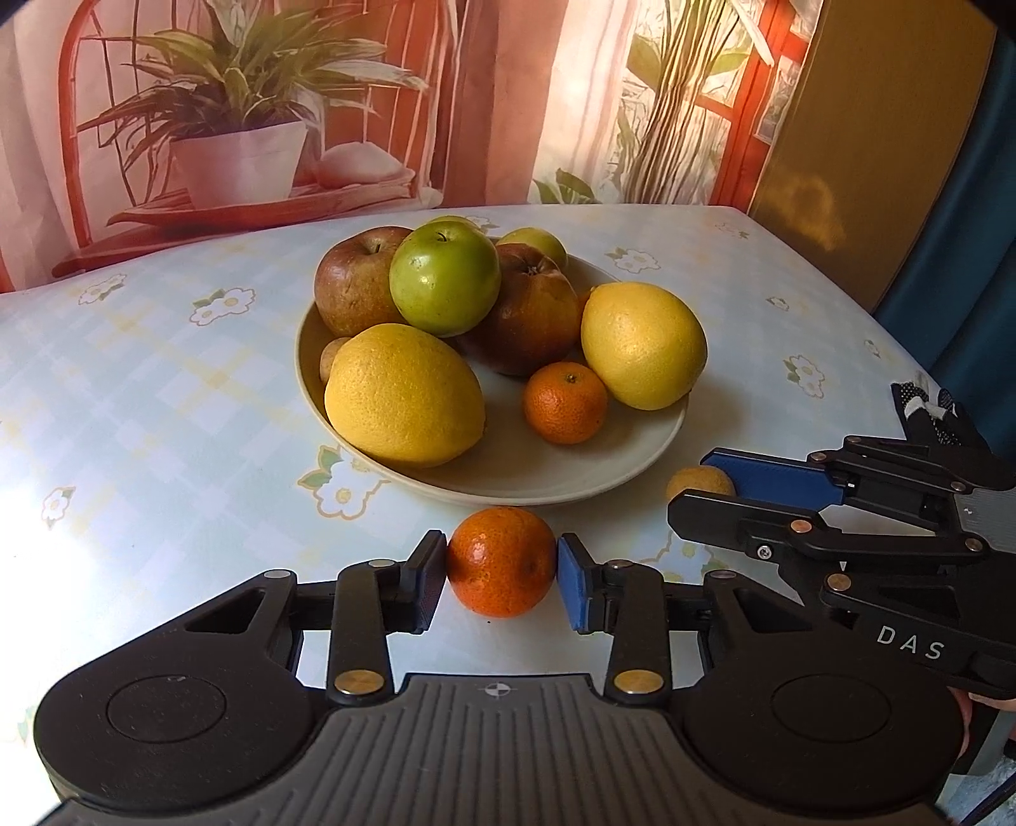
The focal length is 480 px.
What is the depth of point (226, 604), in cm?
7.7
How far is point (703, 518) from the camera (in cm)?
14.8
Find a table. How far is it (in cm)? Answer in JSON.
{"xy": [159, 407], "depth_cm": 20.3}
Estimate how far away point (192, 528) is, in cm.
16.7
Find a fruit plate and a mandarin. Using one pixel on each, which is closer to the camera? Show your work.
Fruit plate: pixel (572, 471), depth ≈ 20.6 cm
Mandarin: pixel (502, 563), depth ≈ 13.8 cm
Compare the depths: 13.8 < 20.6
Closer: mandarin
